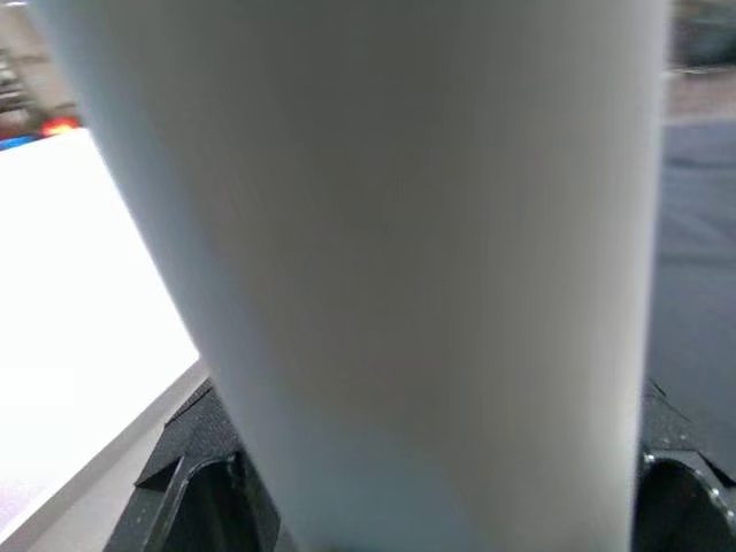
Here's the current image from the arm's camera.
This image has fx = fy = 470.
The range from the camera to the spot at (137,495) is 61mm.
Checking the spot at (635,150) against the spot at (660,409), the farther from the camera turns out to be the spot at (660,409).
Between the spot at (385,472) and the spot at (489,53), the one more in the foreground is the spot at (489,53).
The distance from the camera to the spot at (296,66) is 35mm.
Straight-line distance, the spot at (635,150) to the spot at (489,53): 17mm.
The straight-line distance between the spot at (660,409) and the spot at (296,66) is 67mm.
